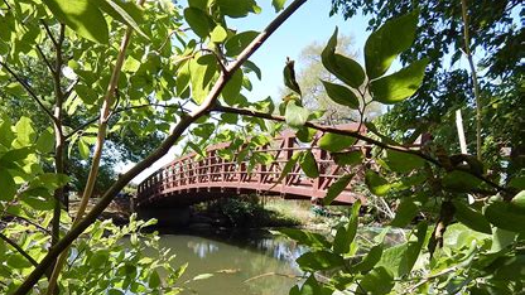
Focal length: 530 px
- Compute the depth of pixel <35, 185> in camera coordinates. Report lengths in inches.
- approx. 47.5 inches
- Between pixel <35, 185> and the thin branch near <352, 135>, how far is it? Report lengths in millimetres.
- approx. 719 millimetres
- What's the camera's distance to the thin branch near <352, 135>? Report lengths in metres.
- approx. 1.145 metres
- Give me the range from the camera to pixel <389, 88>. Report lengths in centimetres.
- approx. 112.2 centimetres
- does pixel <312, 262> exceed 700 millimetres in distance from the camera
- yep
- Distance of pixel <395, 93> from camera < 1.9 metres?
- yep
